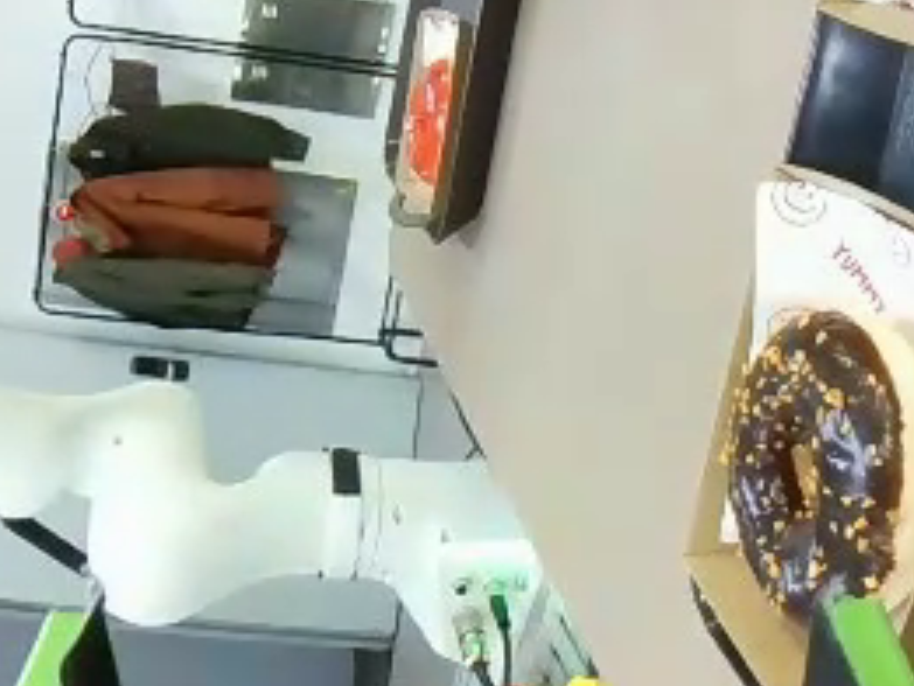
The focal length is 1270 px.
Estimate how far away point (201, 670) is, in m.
4.740
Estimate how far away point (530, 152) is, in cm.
79.4
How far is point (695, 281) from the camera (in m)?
0.533
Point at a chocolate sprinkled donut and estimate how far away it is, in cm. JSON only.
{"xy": [817, 460], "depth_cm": 34.5}
